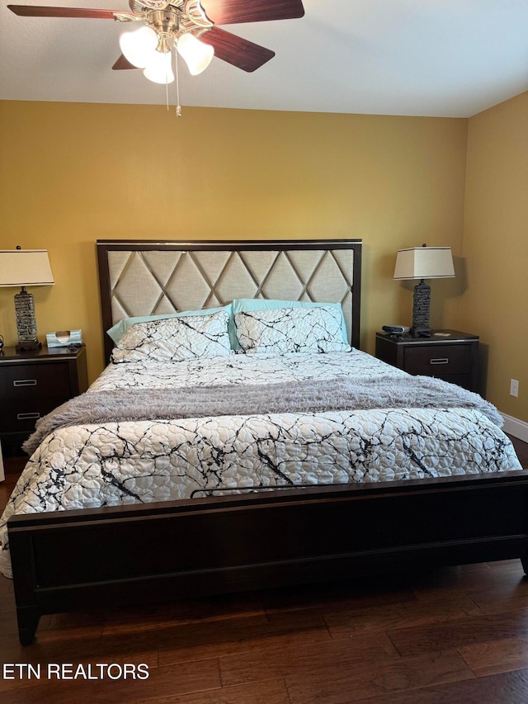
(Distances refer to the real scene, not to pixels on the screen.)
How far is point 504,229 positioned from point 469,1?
5.95 ft

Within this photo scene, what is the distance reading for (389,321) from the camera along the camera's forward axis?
4.09 meters

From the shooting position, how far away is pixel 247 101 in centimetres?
350

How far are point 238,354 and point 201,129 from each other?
179 centimetres

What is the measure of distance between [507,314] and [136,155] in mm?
3108

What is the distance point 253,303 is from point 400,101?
1.89 metres

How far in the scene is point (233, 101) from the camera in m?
3.49

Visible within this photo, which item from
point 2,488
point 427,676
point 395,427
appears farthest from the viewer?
point 2,488

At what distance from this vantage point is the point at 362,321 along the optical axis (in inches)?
159

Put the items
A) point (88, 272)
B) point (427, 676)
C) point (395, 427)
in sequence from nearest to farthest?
1. point (427, 676)
2. point (395, 427)
3. point (88, 272)

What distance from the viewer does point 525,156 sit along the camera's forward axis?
11.0ft

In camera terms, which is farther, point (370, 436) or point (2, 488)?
point (2, 488)

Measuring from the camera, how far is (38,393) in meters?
3.27

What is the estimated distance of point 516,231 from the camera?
137 inches

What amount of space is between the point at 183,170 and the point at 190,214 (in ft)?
1.11

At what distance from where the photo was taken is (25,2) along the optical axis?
86.2 inches

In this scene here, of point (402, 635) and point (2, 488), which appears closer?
point (402, 635)

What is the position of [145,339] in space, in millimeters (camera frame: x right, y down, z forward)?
(-807, -84, 3184)

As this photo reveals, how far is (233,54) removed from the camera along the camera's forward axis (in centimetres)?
215

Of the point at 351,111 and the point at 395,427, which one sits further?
the point at 351,111

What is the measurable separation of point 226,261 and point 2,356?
175 centimetres

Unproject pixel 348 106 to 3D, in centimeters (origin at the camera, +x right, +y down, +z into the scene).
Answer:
(65, -190, 361)

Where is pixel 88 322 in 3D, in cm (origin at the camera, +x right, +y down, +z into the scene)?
(-138, -23, 368)
